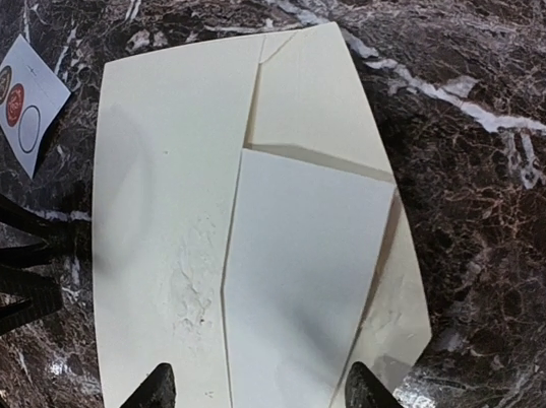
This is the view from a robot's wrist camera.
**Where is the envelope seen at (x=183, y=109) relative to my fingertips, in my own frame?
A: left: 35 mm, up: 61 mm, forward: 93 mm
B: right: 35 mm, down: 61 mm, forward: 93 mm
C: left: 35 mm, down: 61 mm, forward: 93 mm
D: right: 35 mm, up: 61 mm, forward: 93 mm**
A

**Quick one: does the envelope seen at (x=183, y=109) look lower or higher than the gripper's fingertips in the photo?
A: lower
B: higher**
B

